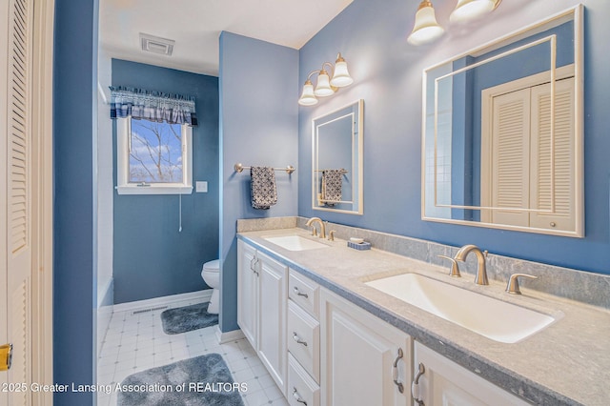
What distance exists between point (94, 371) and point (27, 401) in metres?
0.27

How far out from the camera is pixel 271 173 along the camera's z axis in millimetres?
2303

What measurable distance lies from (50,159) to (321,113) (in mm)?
1667

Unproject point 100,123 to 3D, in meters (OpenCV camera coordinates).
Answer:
(-1.63, -0.64, 2.23)

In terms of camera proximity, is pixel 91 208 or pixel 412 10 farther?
pixel 412 10

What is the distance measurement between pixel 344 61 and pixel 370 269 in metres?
1.28

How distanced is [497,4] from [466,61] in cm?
20

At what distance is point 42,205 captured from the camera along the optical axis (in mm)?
932

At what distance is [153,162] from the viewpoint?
2.83 m

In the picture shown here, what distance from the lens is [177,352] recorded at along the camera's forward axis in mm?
2041

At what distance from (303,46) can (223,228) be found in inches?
66.4

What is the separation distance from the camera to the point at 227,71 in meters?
2.21

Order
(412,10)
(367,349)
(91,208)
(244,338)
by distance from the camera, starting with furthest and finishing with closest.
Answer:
1. (244,338)
2. (412,10)
3. (91,208)
4. (367,349)

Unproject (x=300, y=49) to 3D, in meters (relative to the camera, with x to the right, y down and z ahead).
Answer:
(-0.04, -1.36, 2.45)

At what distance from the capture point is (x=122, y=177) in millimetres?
2664

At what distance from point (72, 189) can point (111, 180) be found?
1.86 m

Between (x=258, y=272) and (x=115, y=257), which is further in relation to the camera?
(x=115, y=257)

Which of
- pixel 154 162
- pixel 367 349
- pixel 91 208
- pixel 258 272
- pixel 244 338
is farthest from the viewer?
pixel 154 162

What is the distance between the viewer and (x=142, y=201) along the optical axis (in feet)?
9.07

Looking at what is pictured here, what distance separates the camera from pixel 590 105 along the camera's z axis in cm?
86

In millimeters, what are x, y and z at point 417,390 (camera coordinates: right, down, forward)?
(295, 489, 727)

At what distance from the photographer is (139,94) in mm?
2666

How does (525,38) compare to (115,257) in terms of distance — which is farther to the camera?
(115,257)
